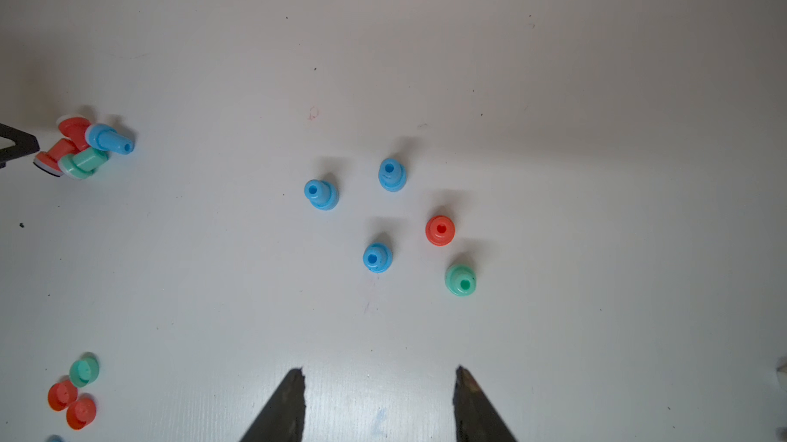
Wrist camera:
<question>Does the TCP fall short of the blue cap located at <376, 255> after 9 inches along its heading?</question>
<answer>No.</answer>
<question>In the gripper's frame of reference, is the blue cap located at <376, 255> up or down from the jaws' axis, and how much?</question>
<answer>1.8 inches down.</answer>
